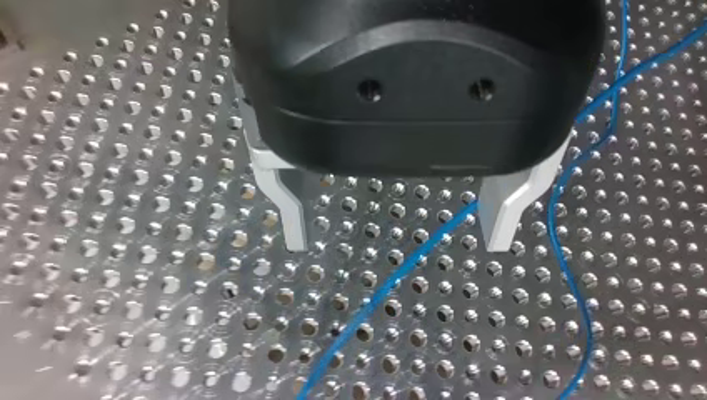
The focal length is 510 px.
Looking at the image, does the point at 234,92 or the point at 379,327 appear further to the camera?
the point at 234,92

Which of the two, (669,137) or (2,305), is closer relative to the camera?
(2,305)

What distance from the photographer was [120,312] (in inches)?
9.56

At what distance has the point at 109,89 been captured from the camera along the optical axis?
291mm

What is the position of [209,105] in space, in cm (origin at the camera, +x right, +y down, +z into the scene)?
(-8.8, -6.4, 29.6)

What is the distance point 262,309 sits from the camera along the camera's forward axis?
25.4cm

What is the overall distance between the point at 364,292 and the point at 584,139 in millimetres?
182

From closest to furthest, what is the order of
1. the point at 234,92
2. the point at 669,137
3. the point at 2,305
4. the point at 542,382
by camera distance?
the point at 2,305, the point at 542,382, the point at 234,92, the point at 669,137

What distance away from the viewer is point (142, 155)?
27.7 cm

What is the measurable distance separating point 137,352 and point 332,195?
126mm

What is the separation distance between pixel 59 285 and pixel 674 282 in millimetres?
333

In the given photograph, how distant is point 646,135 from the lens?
0.34 m

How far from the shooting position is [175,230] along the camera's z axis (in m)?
0.26

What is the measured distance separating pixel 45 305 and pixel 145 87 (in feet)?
0.43

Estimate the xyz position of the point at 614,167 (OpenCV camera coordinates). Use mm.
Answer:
(163, -31, 326)

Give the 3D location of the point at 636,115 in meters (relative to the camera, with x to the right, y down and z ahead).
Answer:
(0.188, -0.068, 0.346)

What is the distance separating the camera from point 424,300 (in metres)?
0.27

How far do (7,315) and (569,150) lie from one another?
1.059 feet

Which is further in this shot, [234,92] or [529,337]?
[234,92]

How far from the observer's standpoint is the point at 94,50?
29.9 cm

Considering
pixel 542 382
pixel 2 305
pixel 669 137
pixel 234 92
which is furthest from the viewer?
pixel 669 137

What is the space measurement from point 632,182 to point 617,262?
0.193 ft

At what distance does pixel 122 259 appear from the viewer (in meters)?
0.25
